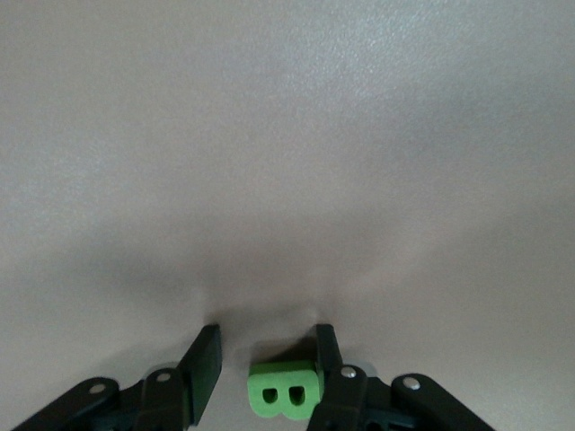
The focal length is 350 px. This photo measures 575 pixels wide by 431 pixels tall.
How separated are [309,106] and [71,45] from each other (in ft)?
0.314

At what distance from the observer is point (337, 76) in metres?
0.137

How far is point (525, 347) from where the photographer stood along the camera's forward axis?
157 mm

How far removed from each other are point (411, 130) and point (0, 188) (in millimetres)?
171

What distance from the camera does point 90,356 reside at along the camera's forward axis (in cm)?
15.6

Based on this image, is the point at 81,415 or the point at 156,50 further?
the point at 156,50

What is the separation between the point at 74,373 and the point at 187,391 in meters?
0.077

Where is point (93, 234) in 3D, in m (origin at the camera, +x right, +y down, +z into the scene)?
(-0.083, 0.008, 0.146)

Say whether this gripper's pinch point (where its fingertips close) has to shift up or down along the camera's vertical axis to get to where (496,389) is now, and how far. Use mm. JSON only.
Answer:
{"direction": "down", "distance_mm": 21}

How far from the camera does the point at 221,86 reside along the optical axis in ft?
0.449

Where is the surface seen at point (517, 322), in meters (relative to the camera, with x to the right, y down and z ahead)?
(0.103, 0.048, 0.155)

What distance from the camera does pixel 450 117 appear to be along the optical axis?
0.140 m

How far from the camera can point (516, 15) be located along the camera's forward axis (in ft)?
0.439

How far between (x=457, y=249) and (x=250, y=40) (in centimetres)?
12.1

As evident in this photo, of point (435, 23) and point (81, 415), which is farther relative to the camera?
point (435, 23)

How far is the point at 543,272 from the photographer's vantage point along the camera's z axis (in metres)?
0.151

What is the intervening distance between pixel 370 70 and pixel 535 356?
0.147 meters

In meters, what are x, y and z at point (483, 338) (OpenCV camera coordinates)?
(0.088, 0.055, 0.156)

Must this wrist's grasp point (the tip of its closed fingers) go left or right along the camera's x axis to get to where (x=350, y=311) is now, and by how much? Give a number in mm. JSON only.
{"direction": "right", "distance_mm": 38}

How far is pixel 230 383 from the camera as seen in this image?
15.9 cm

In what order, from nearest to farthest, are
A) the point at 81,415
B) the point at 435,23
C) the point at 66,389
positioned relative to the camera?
the point at 81,415, the point at 435,23, the point at 66,389

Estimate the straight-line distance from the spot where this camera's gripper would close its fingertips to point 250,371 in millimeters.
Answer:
16

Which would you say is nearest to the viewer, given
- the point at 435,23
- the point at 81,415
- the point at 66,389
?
the point at 81,415

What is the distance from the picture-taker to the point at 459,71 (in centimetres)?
13.7

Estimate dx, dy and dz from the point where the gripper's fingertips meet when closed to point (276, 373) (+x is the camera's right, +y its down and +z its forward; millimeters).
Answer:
(5, 6, -17)

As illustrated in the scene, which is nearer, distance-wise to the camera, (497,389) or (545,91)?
(545,91)

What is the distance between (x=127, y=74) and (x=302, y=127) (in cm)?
7.2
